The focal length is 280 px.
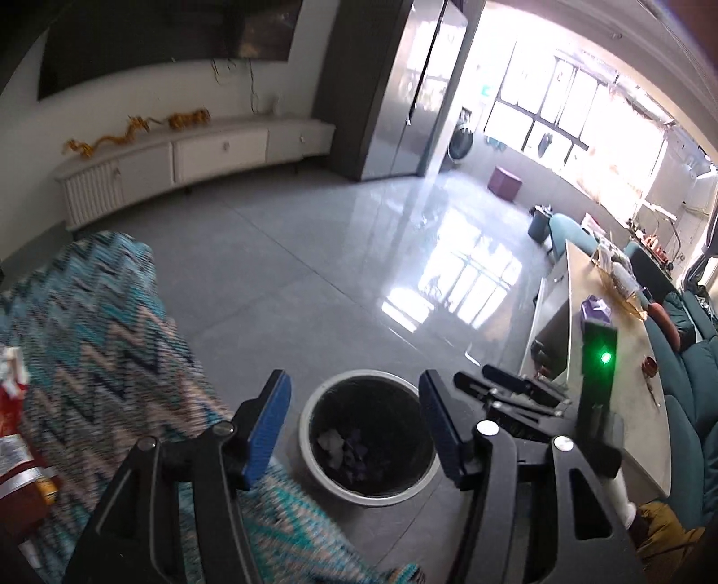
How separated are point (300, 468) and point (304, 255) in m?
0.835

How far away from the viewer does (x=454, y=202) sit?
220.9 cm

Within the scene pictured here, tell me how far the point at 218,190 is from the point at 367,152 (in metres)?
1.028

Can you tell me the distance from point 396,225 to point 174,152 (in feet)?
4.276

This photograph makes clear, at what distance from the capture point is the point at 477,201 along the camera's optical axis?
2472mm

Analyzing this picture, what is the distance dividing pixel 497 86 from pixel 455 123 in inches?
57.40

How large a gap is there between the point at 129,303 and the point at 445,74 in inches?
104.16

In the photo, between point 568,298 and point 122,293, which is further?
point 568,298

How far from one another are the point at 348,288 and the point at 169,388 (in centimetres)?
89.0

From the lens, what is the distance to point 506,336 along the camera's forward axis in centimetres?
109.4

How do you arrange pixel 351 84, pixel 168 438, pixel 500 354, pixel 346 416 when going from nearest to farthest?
pixel 168 438, pixel 346 416, pixel 500 354, pixel 351 84

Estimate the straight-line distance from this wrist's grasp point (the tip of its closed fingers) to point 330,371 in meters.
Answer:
0.677

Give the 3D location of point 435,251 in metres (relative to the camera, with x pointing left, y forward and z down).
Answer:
(-0.444, 1.457, -0.282)

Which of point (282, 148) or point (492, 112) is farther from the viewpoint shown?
point (492, 112)

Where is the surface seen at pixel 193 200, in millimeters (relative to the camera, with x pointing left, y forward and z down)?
(908, 1276, -574)

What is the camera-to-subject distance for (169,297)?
31.87 inches

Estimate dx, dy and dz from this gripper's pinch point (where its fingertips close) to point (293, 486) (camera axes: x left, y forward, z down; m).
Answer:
(0.050, 0.053, 0.114)

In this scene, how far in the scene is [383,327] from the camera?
95.9cm

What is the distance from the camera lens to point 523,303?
134.1 centimetres

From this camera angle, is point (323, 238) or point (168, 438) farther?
point (323, 238)

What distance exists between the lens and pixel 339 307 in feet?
3.194

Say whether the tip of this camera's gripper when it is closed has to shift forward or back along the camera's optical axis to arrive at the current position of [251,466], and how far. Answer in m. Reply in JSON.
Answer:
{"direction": "back", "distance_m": 0.063}

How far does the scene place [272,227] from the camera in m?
1.240

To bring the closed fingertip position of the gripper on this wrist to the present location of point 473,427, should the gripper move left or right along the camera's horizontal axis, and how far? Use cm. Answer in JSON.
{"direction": "right", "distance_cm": 3.9}

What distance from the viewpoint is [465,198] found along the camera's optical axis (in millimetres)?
2439

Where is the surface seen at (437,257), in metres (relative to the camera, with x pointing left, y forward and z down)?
(-0.438, 1.410, -0.239)

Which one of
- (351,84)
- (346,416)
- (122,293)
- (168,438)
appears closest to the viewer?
(168,438)
